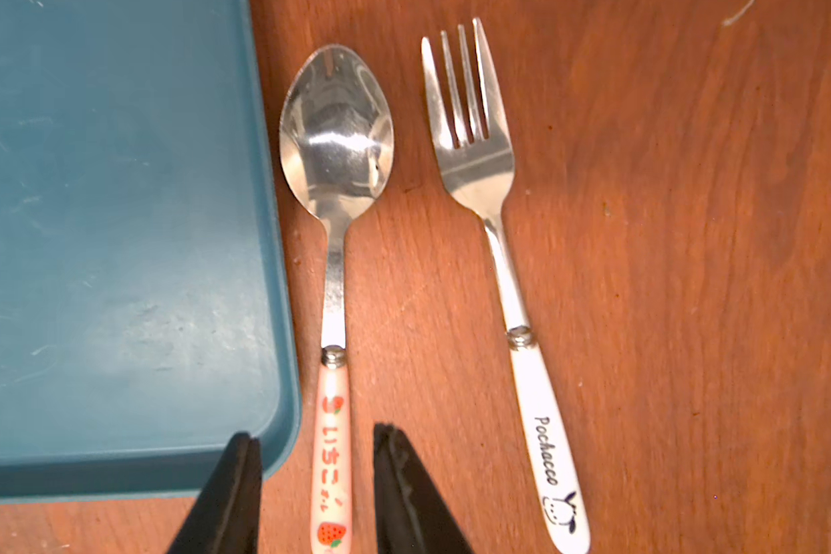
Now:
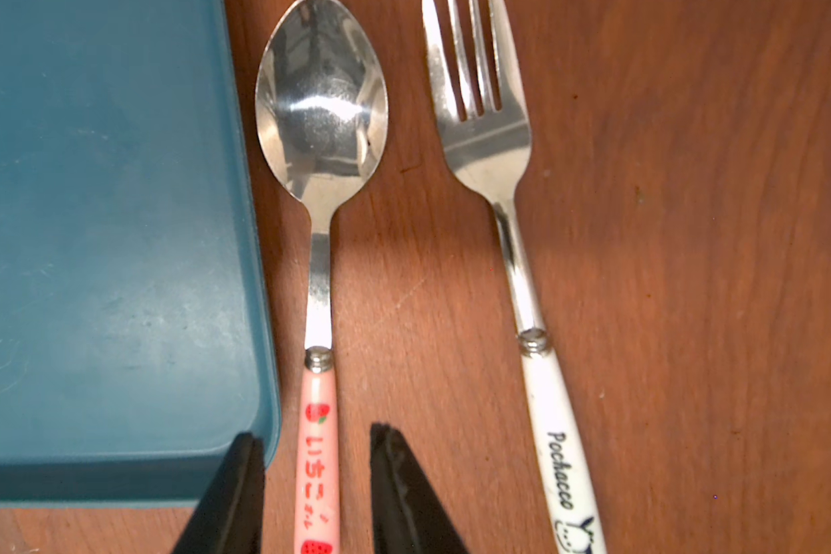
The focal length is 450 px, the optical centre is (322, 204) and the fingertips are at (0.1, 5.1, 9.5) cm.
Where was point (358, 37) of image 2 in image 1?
[368, 80]
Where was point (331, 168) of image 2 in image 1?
[345, 190]
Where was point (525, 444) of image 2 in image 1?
[515, 430]
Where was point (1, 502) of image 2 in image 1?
[40, 497]
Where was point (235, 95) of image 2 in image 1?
[264, 128]
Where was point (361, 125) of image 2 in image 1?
[372, 155]
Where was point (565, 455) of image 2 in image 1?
[549, 437]
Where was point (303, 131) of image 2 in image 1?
[320, 158]
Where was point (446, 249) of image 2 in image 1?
[444, 258]
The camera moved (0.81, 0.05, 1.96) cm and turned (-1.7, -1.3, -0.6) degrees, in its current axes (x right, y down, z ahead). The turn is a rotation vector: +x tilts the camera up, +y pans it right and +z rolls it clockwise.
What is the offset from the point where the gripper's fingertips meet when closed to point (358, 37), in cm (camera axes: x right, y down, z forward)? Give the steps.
Match in image 1: (368, 80)
Lens distortion: small, but non-square pixels can throw off triangulation
Depth by eye ~ 10.6 cm
Right of the camera ~ 0.9 cm
Down from the camera ~ -3.7 cm
From the fingertips = (right, down, depth) - fingertips = (0.9, -3.7, 10.6) - (0.1, 5.1, 9.5) = (0.8, -8.8, 1.1) cm
Would closing now pinch that exact spot? no
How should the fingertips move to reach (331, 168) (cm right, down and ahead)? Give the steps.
Match in image 1: (345, 190)
Lens distortion: small
Corrected for the turn = (345, 190) rotated by (1.7, 1.3, 0.6) degrees = (356, 177)
Disparity in x = 356 - 331 = 25 px
Pixels from centre = 356 - 322 = 34 px
Depth = (focal length * move right - pixels from centre * move ahead) / disparity = (450 * 0.81 - 34 * 1.96) / 25 = (364.5 - 66.64) / 25 = 297.86 / 25 = 11.9 cm
Right of the camera = (x - centre x) * depth / focal length = (331 - 322) * 11.9 / 450 = 0.2 cm
Down from the camera = (y - centre y) * depth / focal length = (168 - 204) * 11.9 / 450 = -1.0 cm
From the fingertips = (right, down, depth) - fingertips = (0.2, -1.0, 11.9) - (0.1, 5.1, 9.5) = (0.1, -6.1, 2.4) cm
Would closing now pinch that exact spot? no
